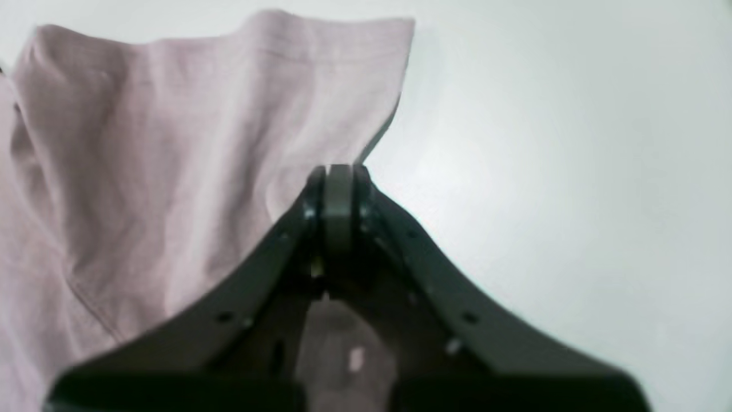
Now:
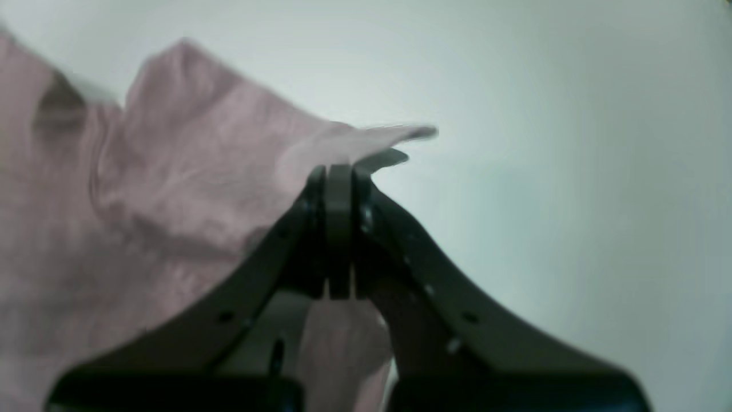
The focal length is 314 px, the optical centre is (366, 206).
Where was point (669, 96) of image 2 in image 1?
out of view
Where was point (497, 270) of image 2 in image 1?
[716, 266]
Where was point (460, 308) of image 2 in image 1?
on the gripper
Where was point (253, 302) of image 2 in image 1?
on the gripper
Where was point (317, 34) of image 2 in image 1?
out of view
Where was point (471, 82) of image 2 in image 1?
out of view
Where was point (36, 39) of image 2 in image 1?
out of view
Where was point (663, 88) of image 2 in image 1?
out of view
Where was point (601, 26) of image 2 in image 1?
out of view
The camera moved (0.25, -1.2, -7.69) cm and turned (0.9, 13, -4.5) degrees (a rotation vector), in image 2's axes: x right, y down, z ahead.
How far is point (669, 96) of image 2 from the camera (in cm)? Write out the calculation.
In image 1: out of view, so can't triangulate
Depth by eye ≈ 21.7 cm
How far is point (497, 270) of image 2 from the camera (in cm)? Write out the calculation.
In image 1: (716, 266)
Lens distortion: too large to triangulate
Depth by eye ≈ 19.7 cm
